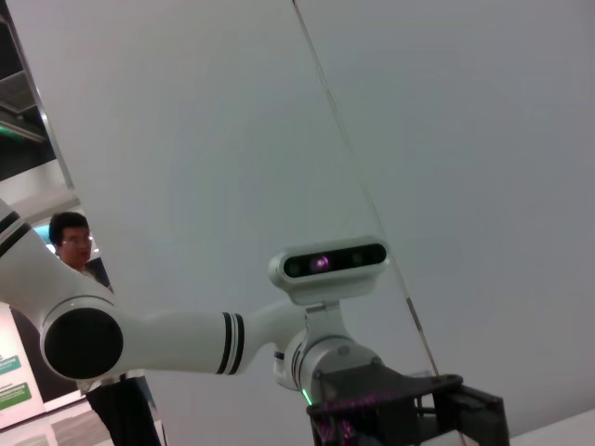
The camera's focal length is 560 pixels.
Question: Depth to the point at column 36, row 179, please. Answer in centimetres.
Answer: Maybe 416.2 cm.

Question: Work out how far the point at column 548, row 423 is from the camera's viewpoint. Answer in centimetres.
Answer: I'd estimate 76.7 cm.

Question: Depth of the point at column 105, row 351 from the viewer (centimetres)?
Answer: About 44.2 cm.

Question: What's the z-distance of the point at column 445, row 287 from the camera (centimetres)?
Answer: It's roughly 78.4 cm from the lens.

Question: Which is more close to camera, the point at column 4, row 349 or the point at column 491, row 65?
Answer: The point at column 491, row 65.

